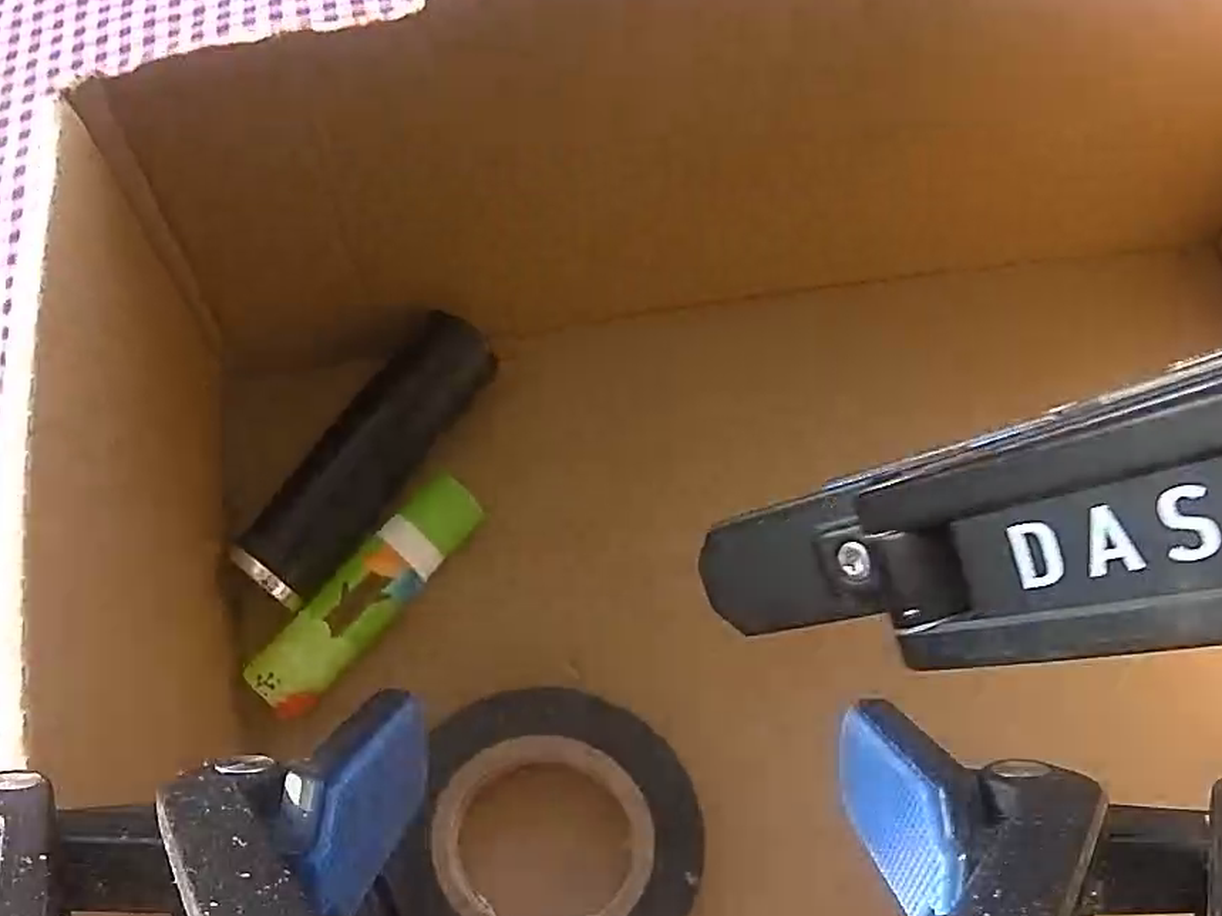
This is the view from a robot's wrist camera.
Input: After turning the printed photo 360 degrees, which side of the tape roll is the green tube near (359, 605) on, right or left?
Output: Left
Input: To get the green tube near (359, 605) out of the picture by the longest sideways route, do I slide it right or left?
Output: Right
